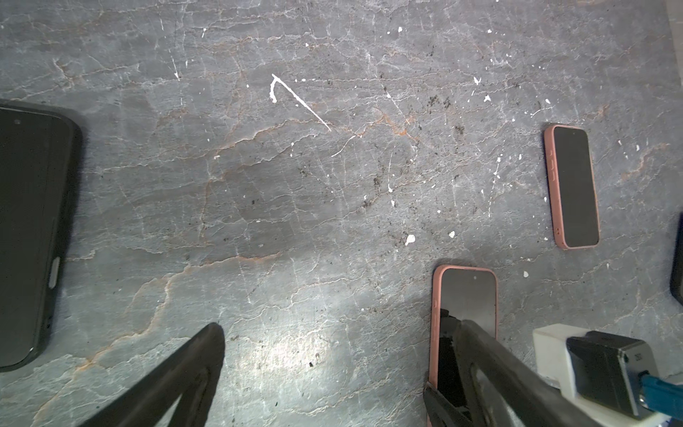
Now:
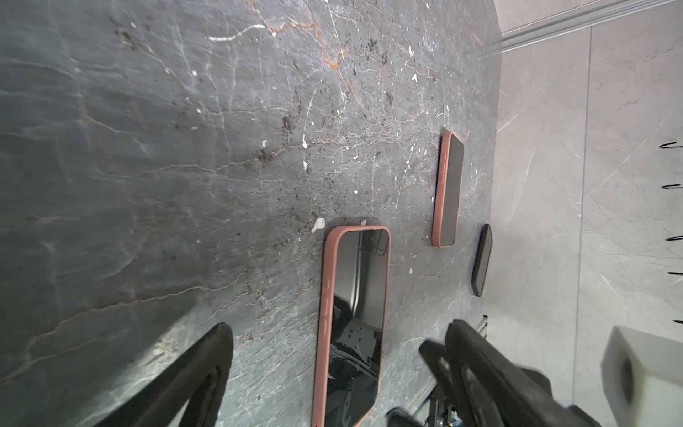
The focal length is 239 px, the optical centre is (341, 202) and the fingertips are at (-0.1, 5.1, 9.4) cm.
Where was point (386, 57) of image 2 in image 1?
[449, 101]
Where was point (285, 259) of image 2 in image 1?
[389, 263]
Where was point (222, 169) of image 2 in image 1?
[346, 217]
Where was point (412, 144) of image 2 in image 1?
[498, 155]
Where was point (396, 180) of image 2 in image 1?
[484, 192]
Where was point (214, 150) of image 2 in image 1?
[341, 208]
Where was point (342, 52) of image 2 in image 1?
[407, 120]
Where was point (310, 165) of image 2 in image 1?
[396, 202]
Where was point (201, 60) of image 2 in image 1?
[329, 168]
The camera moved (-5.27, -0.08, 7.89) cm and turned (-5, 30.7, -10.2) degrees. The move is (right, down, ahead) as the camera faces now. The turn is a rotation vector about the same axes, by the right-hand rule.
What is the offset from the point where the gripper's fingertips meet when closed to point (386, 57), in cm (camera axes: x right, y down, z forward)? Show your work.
Match in image 1: (449, 101)
Lens distortion: small
Without the rotation = (449, 101) rotated by (5, -30.7, 10.2) degrees = (333, 96)
Parallax in x = 333 - 386 = -53 px
Pixels from centre = 333 - 341 = -8 px
Depth = (focal length * move right - pixels from centre * move ahead) / parallax = (239 * (-5.27) - (-8) * 7.89) / (-53) = (-1259.53 - (-63.12)) / (-53) = -1196.41 / (-53) = 22.6 cm
Right of the camera: about 4.3 cm
Down from the camera: about -12.9 cm
From the fingertips = (right, down, depth) - fingertips = (4.3, -12.9, 22.6) - (-0.1, 5.1, 9.4) = (4.4, -18.0, 13.2) cm
Is that point where the fingertips would close? no
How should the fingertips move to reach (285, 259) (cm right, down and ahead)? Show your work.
Match in image 1: (389, 263)
Lens distortion: small
Without the rotation = (389, 263) rotated by (5, -30.7, 10.2) degrees = (248, 239)
Parallax in x = 248 - 285 = -37 px
Pixels from centre = 248 - 341 = -93 px
Depth = (focal length * move right - pixels from centre * move ahead) / parallax = (239 * (-5.27) - (-93) * 7.89) / (-37) = (-1259.53 - (-733.77)) / (-37) = -525.76 / (-37) = 14.2 cm
Right of the camera: about -3.3 cm
Down from the camera: about 3.2 cm
From the fingertips = (right, down, depth) - fingertips = (-3.3, 3.2, 14.2) - (-0.1, 5.1, 9.4) = (-3.2, -1.9, 4.8) cm
Is that point where the fingertips would close? no
